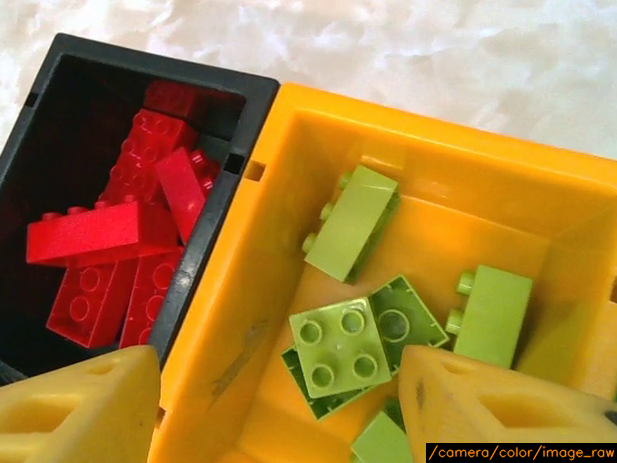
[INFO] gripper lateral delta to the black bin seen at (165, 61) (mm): left 46
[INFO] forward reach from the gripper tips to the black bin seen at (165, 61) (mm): 118
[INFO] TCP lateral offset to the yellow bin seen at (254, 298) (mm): left 9
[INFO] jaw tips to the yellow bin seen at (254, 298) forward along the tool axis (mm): 70
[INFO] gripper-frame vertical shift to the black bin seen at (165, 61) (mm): up 46
